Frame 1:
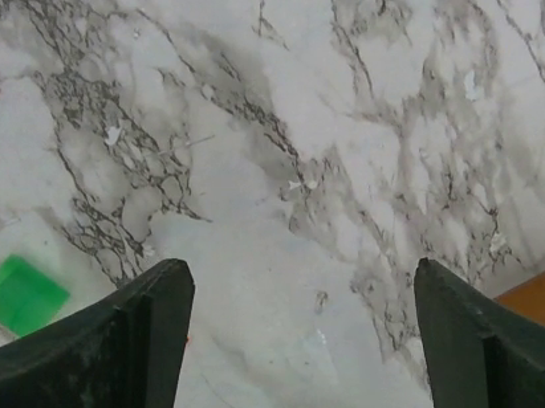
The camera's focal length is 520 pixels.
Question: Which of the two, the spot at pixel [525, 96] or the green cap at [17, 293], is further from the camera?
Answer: spot at pixel [525, 96]

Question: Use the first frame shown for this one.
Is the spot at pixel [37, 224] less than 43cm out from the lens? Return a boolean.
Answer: True

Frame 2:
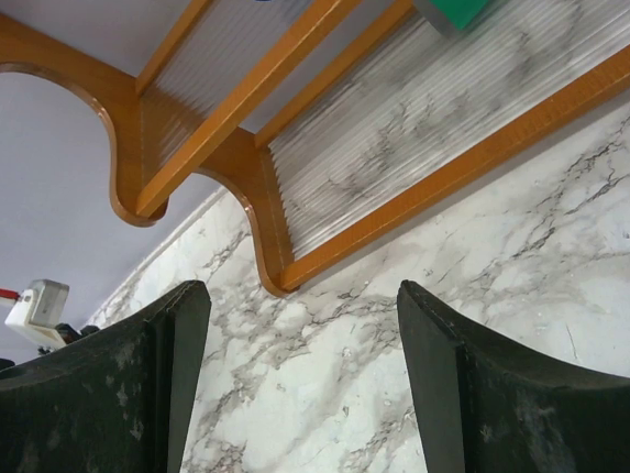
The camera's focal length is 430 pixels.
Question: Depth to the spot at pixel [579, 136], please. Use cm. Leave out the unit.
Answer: 26.6

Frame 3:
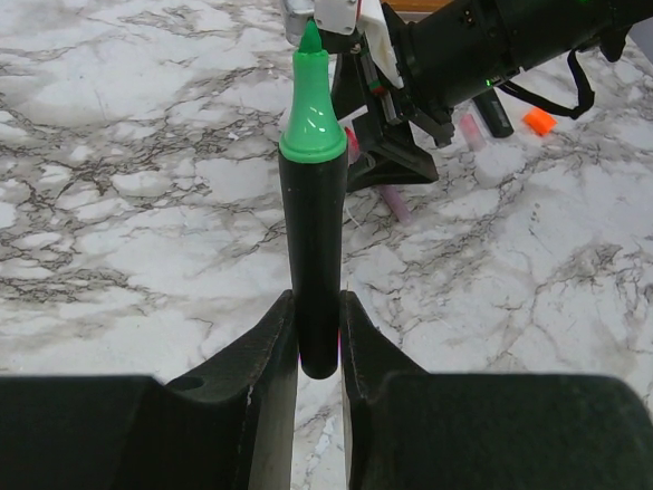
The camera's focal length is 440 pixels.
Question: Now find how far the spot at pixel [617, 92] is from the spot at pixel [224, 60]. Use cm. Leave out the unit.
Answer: 51.1

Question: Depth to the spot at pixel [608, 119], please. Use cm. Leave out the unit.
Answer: 53.1

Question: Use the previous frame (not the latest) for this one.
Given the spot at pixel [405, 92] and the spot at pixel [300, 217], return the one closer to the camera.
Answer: spot at pixel [405, 92]

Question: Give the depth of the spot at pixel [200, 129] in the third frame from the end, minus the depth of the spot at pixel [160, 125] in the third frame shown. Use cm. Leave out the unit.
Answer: -10.3

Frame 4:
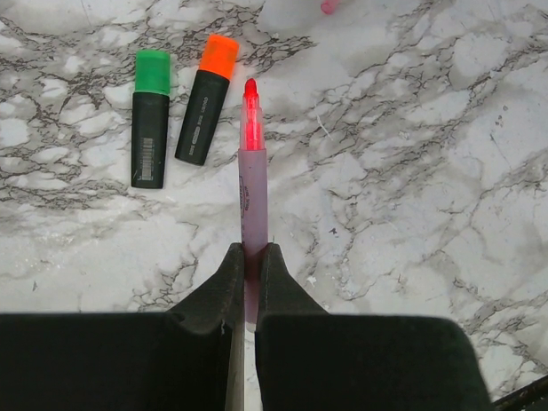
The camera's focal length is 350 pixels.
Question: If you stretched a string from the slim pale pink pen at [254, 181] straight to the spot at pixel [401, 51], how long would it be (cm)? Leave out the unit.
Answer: 27.7

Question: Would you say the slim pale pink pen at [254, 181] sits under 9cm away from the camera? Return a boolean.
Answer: False

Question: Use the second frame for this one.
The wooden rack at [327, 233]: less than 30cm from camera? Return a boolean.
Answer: False

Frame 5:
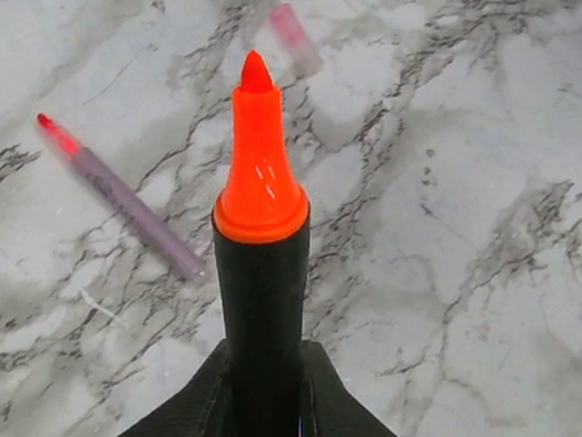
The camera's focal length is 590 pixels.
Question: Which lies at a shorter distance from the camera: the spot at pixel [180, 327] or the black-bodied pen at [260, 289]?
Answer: black-bodied pen at [260, 289]

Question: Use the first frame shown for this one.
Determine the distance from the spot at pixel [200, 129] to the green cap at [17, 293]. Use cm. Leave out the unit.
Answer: 10.6

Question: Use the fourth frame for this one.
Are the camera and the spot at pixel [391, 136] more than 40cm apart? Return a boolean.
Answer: False

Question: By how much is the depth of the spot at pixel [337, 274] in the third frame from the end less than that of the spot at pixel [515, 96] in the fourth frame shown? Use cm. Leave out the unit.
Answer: 23.9

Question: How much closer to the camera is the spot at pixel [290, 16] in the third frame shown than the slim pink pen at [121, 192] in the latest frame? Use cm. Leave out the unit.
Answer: 7.0

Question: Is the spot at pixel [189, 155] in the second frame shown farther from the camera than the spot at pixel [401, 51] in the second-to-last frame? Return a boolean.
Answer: False

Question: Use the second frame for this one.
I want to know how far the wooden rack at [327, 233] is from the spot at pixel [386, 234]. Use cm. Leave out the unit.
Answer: 6.4

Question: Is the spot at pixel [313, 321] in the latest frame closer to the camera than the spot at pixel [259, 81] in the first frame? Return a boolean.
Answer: False

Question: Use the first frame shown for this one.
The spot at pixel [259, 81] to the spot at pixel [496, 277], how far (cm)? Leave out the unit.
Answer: 16.7

